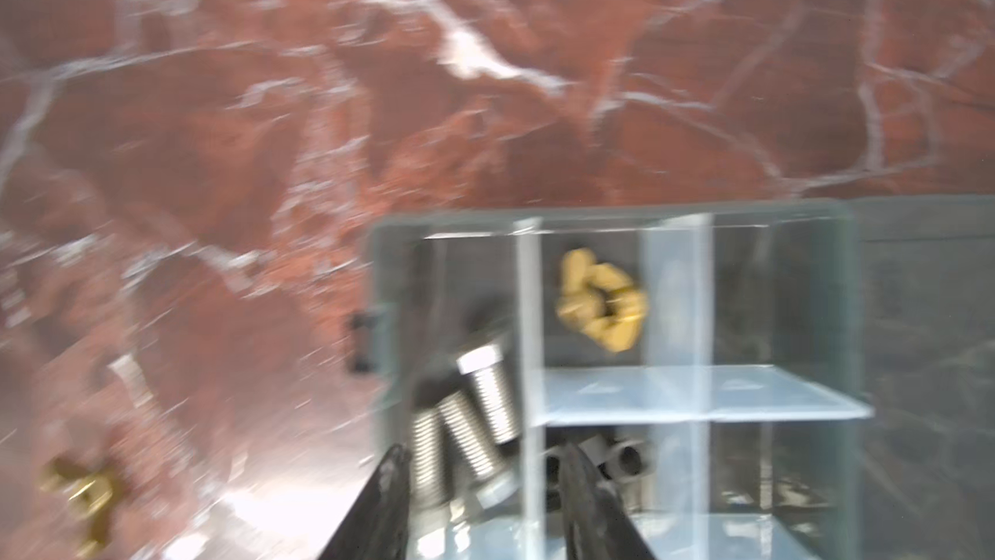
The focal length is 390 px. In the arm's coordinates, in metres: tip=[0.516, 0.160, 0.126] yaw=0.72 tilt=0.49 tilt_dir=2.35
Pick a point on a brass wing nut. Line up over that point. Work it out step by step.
Brass wing nut: pixel (599, 305)
Where the gripper would land: (492, 361)
Error right in the picture ≈ 0.053 m
Error up in the picture ≈ 0.023 m
Picture right, in the arm's axes = (cos(yaw), sin(yaw)) = (cos(0.72), sin(0.72)) = (0.752, 0.659)
Picture up, in the arm's axes = (-sin(yaw), cos(yaw)) = (-0.659, 0.752)
Move = error right * picture right + error up * picture up = 0.053 * (0.752, 0.659) + 0.023 * (-0.659, 0.752) = (0.025, 0.052) m
Goal = tip + move = (0.516, 0.160) + (0.025, 0.052) = (0.541, 0.212) m
Distance to move = sqrt(0.025^2 + 0.052^2) = 0.058 m
Lined up already (within 0.02 m)? 0.058 >= 0.02, so no
